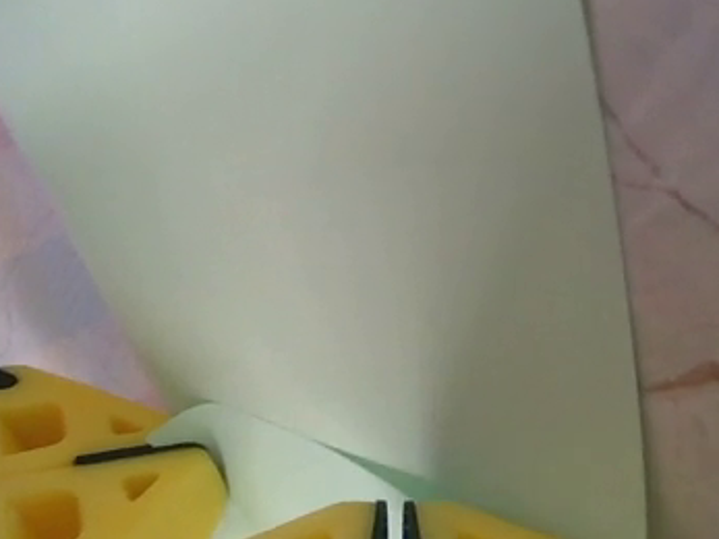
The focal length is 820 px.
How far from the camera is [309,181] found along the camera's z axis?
92 millimetres

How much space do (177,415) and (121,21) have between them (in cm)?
6.6

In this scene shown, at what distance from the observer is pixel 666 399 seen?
67 millimetres

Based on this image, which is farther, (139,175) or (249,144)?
(139,175)

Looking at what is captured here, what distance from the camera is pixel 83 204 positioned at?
14.7cm

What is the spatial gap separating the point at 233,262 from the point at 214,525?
55 mm

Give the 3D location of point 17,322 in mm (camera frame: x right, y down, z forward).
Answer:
(-88, 13, 213)

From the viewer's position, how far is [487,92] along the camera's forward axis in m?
0.068

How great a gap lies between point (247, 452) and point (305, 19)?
7.7 centimetres

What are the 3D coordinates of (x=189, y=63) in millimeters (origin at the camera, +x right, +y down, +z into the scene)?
(-21, -26, 101)

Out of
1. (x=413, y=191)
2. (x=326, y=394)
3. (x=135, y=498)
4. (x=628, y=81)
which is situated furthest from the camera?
(x=135, y=498)

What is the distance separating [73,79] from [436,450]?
0.082 m

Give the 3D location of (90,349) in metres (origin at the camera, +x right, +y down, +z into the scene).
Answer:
(-0.058, 0.017, 0.177)

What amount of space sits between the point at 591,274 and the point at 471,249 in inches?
0.52

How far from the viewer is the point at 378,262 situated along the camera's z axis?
0.089 metres

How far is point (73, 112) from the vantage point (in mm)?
134

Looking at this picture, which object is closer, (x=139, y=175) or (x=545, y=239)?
(x=545, y=239)

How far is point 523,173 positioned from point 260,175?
0.133 feet

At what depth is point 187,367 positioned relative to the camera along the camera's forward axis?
14.1cm

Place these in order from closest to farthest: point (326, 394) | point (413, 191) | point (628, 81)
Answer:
1. point (628, 81)
2. point (413, 191)
3. point (326, 394)

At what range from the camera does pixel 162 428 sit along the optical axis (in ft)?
0.460

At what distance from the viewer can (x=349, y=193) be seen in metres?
0.088
